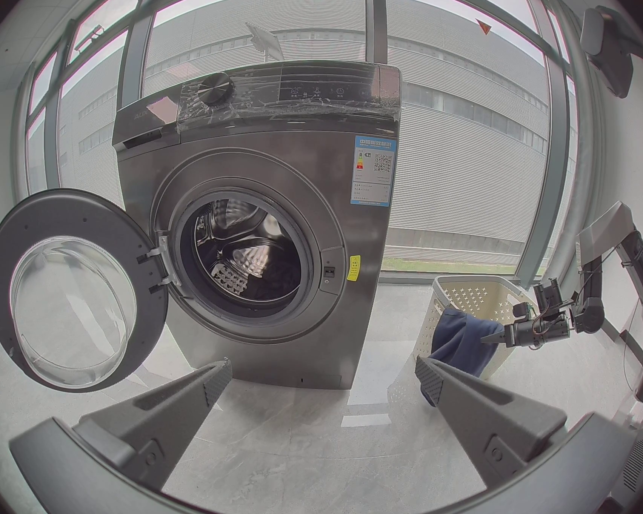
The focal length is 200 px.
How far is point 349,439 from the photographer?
43.1 cm

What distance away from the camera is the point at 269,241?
2.087ft

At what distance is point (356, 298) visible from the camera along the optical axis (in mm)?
403

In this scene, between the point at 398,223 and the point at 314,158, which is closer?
the point at 314,158

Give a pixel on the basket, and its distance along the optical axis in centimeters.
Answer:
(477, 292), 64.7 centimeters

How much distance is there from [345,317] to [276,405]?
0.403 metres

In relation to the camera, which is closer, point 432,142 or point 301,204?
point 301,204

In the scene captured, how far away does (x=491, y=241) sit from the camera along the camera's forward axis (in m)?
1.181

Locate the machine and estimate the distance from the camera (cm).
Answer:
(260,224), 62.3 cm

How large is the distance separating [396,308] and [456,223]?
713mm

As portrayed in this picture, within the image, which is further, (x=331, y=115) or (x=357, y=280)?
(x=357, y=280)

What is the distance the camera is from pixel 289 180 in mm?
315

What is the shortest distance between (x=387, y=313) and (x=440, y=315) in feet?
1.459

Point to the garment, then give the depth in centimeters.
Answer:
[458,340], 41.2 centimeters

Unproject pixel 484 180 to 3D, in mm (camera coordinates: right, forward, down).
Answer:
(1058, 1008, -504)

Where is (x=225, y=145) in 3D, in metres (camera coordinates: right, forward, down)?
(-0.160, 0.285, -0.189)

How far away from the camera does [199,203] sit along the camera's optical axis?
0.332m

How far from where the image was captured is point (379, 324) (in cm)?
88.6

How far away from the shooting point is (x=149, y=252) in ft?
1.113

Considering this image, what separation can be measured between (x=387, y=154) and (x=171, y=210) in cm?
42.7
